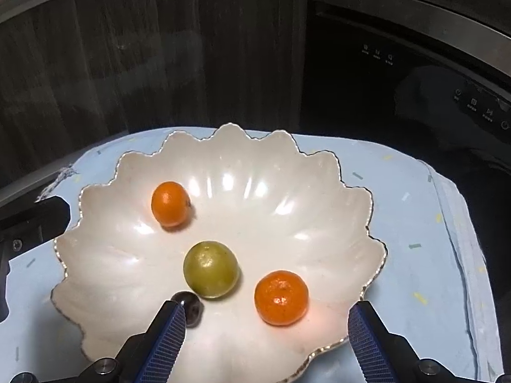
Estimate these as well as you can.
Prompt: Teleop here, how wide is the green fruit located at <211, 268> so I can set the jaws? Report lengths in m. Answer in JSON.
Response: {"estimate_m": 0.050}

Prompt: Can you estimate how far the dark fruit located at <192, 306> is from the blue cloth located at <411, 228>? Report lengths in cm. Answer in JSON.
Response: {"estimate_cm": 24.3}

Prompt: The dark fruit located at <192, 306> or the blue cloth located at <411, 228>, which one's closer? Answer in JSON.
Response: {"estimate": "dark fruit"}

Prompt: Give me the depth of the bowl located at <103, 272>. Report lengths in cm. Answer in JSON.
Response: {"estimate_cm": 26.2}

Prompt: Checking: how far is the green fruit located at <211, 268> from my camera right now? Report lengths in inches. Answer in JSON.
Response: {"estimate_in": 9.5}

